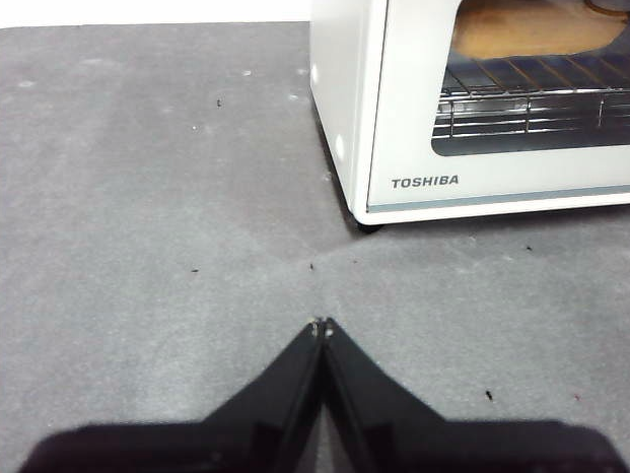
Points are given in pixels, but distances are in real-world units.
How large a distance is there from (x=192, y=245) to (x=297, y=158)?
13.0 centimetres

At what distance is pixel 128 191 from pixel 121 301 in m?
0.115

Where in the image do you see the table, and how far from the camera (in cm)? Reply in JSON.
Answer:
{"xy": [142, 219], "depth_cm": 32.8}

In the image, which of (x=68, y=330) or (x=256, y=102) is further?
(x=256, y=102)

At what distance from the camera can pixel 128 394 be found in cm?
22.6

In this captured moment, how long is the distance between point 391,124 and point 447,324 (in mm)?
115

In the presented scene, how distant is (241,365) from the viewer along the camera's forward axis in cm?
23.8

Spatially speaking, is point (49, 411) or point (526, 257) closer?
point (49, 411)

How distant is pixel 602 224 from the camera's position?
325 millimetres

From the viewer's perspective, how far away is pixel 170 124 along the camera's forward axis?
17.13 inches

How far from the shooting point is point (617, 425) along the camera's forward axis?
0.212 metres

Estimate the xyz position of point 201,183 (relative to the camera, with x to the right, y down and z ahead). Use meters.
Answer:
(-0.089, -0.042, 0.363)

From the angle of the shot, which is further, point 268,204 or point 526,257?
point 268,204

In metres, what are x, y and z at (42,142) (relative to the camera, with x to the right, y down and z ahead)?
(-0.238, -0.082, 0.408)

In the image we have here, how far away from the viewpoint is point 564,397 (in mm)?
224

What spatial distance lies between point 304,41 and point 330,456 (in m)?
0.544

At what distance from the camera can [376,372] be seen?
0.315 feet

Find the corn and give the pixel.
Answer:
(533, 26)

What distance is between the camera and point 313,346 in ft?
0.355
